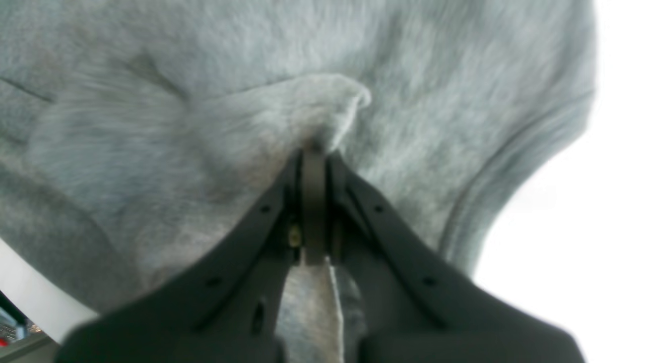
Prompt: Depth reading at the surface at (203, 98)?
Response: 5.4 in

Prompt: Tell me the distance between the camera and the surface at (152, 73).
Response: 5.4 in

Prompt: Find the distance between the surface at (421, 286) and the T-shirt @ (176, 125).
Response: 5.2 in

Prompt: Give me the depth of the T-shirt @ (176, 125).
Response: 5.3 in

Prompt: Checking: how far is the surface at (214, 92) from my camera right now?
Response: 5.4 in

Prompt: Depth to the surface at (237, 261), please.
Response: 2.5 in

